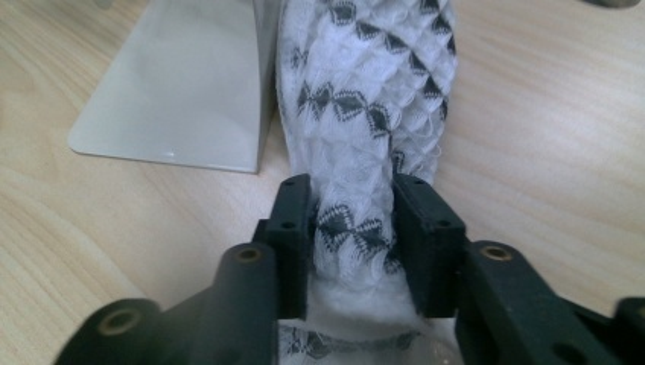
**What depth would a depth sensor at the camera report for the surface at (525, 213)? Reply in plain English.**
The camera sees the surface at (525, 213) at a depth of 5.0 inches.

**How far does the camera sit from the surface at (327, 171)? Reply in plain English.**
The distance from the camera to the surface at (327, 171) is 3.4 inches.

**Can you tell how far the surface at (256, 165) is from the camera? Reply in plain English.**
The z-distance from the camera to the surface at (256, 165) is 5.3 inches.

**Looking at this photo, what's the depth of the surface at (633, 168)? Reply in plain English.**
From the viewpoint of this photo, the surface at (633, 168) is 5.5 inches away.

